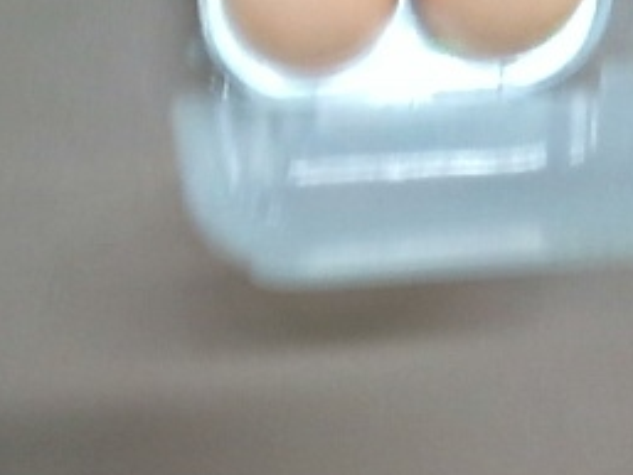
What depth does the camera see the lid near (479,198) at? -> approx. 7.9 in
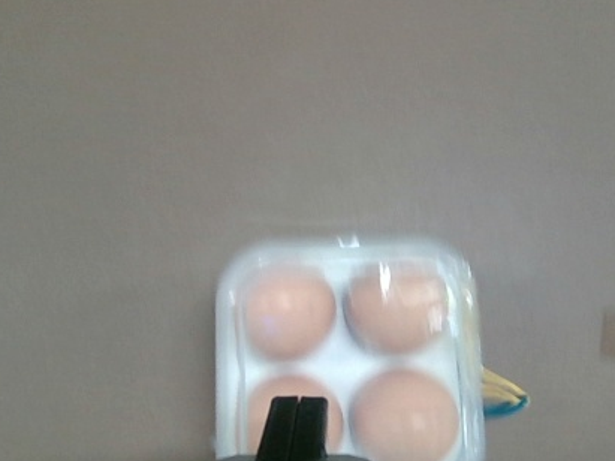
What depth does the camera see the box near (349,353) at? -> approx. 9.3 in
